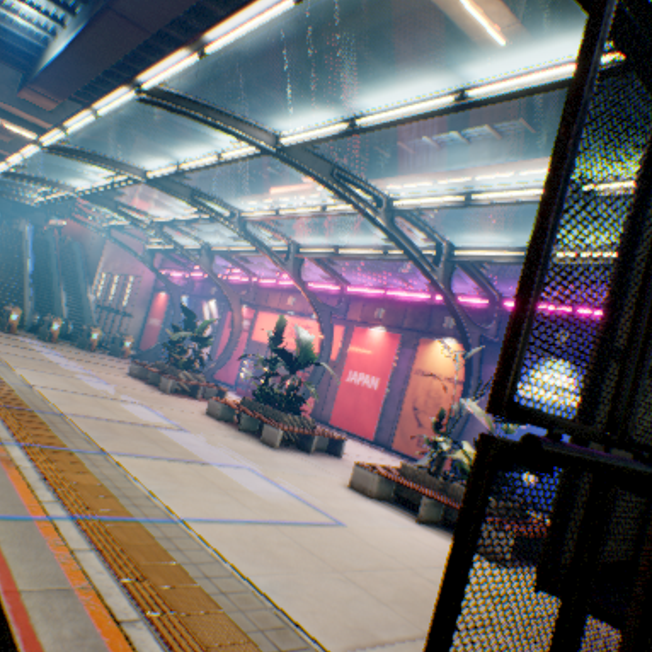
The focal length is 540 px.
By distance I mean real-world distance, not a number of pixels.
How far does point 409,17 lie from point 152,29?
33.6 ft

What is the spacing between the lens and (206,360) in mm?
31760

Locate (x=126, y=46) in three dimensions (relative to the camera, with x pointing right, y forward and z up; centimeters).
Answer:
(-887, 2378, 1233)

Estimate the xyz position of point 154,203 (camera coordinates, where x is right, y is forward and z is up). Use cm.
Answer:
(-1273, 3940, 898)

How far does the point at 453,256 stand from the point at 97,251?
3051cm

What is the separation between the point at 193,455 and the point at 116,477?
2964 mm

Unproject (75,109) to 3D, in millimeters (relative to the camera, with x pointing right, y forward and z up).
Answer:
(-16769, 35532, 14393)

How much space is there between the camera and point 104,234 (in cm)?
3004

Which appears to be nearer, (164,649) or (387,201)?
(164,649)

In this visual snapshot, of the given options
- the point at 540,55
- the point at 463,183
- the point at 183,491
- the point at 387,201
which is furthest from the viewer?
the point at 463,183

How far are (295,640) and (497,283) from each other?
1617cm

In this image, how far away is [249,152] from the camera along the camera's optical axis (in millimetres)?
12631

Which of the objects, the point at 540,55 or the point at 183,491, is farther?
the point at 540,55

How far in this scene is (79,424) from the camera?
36.1 ft

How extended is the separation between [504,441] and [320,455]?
14073mm

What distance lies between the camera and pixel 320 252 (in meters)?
20.3

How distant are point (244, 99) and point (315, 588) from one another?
1139 inches

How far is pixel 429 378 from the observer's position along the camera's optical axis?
20118 millimetres

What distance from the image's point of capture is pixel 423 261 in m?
15.3

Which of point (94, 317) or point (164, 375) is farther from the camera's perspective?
point (94, 317)

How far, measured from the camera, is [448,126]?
23.9 meters

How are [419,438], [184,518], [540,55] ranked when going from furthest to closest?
[419,438]
[540,55]
[184,518]

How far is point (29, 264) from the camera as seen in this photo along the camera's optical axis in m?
34.4
